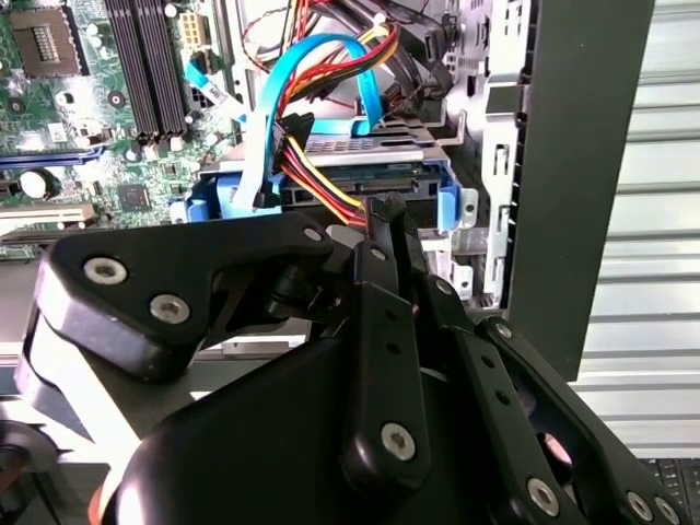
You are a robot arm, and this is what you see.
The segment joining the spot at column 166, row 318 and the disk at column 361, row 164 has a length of 132 millimeters.
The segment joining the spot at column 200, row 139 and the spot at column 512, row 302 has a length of 242 millimeters.
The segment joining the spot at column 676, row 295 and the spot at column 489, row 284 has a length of 294 millimeters.
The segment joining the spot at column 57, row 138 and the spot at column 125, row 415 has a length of 331 millimeters.
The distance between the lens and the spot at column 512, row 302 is 179 millimeters.
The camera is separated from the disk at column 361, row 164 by 186 millimeters.
